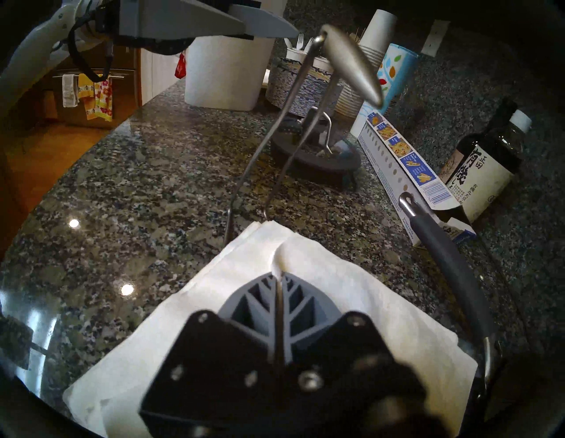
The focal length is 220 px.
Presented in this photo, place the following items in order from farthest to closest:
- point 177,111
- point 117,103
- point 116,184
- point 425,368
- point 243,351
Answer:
1. point 117,103
2. point 177,111
3. point 116,184
4. point 425,368
5. point 243,351

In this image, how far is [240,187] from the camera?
0.25 metres

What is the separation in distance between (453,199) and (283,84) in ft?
1.29

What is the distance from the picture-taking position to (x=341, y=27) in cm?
75.0

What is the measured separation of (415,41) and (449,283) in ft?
2.37

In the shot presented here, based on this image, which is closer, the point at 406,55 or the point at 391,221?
the point at 391,221

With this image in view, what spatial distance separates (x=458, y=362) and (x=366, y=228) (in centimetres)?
17.4

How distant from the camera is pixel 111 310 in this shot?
128 millimetres

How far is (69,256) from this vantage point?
0.14 m

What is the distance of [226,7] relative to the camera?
0.17m

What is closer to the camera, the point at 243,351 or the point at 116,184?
the point at 243,351

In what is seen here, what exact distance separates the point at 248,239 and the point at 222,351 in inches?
3.64

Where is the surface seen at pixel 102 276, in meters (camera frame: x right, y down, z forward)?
(-0.130, 0.044, 0.141)

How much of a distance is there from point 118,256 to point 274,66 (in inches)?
18.91

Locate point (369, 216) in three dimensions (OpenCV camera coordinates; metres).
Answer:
(0.121, -0.002, 0.282)

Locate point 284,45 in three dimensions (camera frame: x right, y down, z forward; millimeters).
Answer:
(21, -633, 717)

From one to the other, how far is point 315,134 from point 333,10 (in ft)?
2.59

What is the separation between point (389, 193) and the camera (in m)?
0.33

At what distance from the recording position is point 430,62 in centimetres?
46.3

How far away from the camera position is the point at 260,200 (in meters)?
0.25

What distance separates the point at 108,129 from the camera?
1.68 meters

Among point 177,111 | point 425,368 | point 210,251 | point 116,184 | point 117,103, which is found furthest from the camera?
point 117,103

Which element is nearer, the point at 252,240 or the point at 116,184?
the point at 252,240
